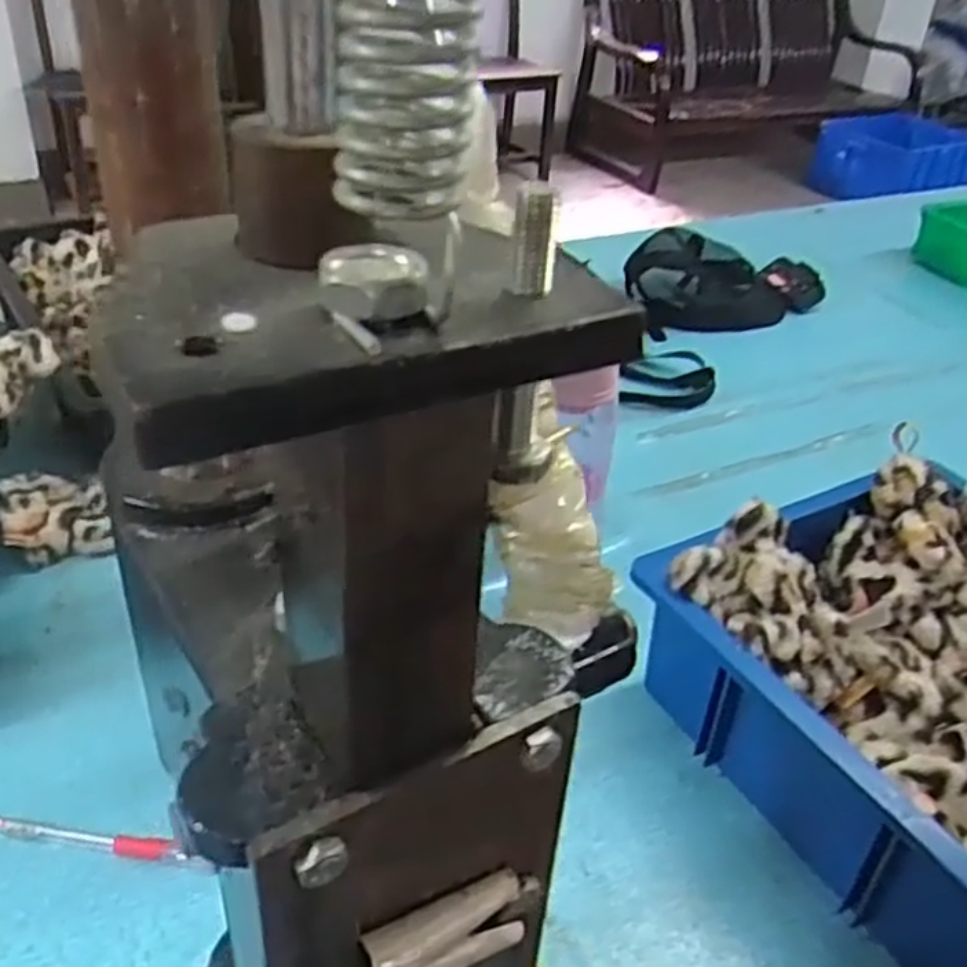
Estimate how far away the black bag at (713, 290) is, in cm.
132.3
